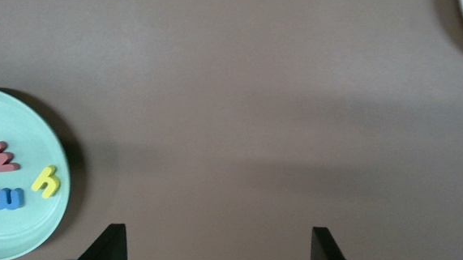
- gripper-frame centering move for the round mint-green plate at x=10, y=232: Left: 257 mm; down: 83 mm.
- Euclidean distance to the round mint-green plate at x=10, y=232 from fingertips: 332 mm.
